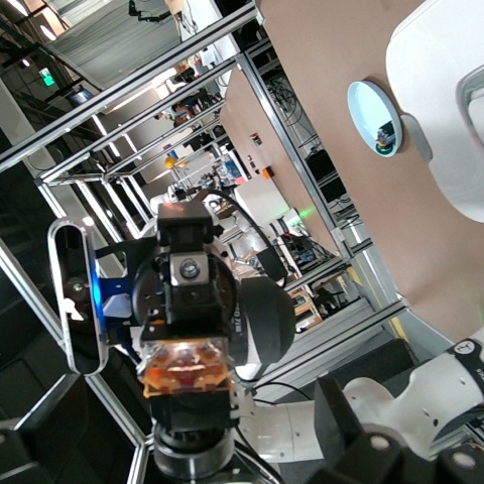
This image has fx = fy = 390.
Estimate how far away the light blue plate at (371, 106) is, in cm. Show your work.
Actual size ≈ 17.5 cm
Edges: (358, 82), (394, 154)
Apparent size = sqrt((394 - 358)^2 + (154 - 82)^2) = 80 px
Distance from the camera = focal length * actual size / apparent size = 390 * 17.5 / 80 = 85.3 cm
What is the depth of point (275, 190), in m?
2.822
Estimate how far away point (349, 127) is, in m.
1.073
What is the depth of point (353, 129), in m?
1.052
